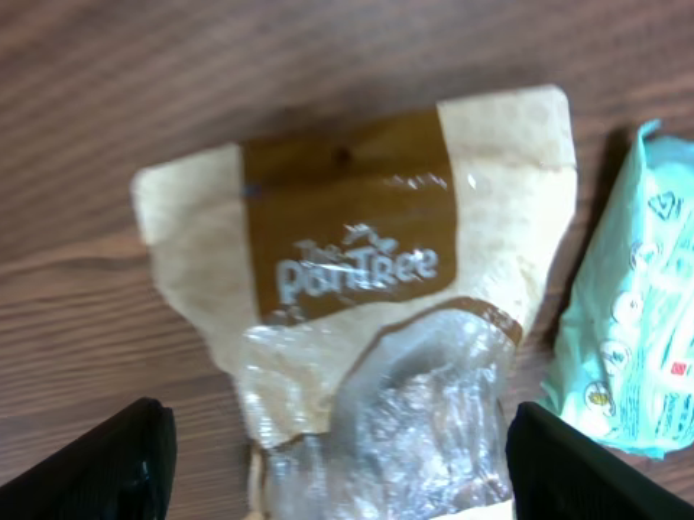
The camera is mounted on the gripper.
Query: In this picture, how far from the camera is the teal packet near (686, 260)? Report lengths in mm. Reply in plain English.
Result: In camera coordinates, the teal packet near (686, 260) has a depth of 162 millimetres.
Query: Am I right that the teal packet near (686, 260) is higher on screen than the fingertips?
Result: Yes.
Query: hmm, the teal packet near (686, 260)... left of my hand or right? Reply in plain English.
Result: The side of the gripper that the teal packet near (686, 260) is on is the right.
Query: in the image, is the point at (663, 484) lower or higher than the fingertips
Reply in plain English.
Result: The point at (663, 484) is lower in the image.
